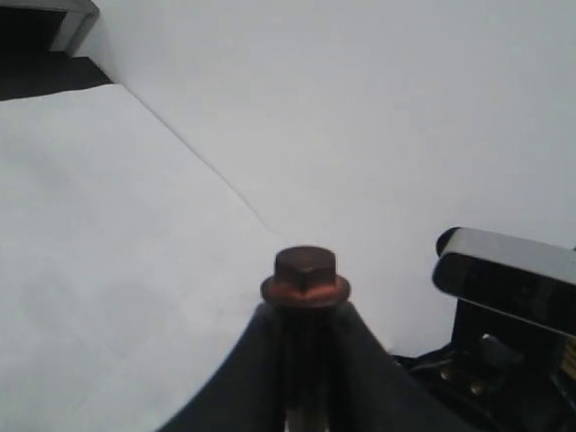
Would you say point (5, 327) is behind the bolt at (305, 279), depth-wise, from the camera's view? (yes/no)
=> Yes
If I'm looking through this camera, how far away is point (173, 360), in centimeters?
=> Roughly 47.7 cm from the viewpoint.
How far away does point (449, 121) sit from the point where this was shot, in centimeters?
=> About 60.7 cm.
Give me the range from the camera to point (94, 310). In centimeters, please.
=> Estimated at 45.3 cm.
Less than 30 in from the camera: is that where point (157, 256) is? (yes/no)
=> Yes
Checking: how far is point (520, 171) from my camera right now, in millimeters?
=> Somewhere near 600 mm.
